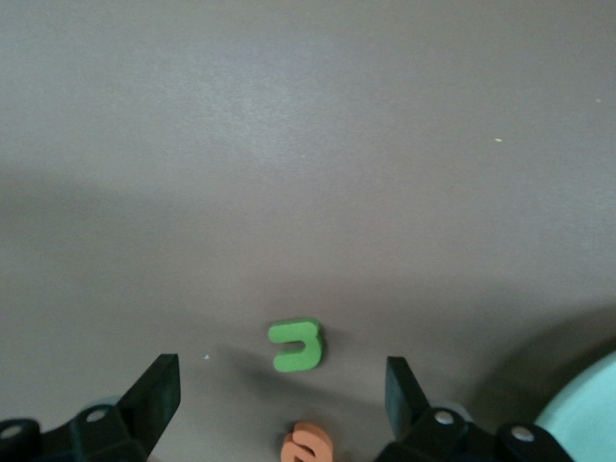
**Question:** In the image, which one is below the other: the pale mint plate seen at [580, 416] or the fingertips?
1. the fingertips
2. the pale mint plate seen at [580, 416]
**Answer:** 2. the pale mint plate seen at [580, 416]

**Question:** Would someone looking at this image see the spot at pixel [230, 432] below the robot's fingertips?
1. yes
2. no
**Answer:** 1. yes

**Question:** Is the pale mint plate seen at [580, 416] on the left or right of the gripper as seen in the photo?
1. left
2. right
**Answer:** 2. right

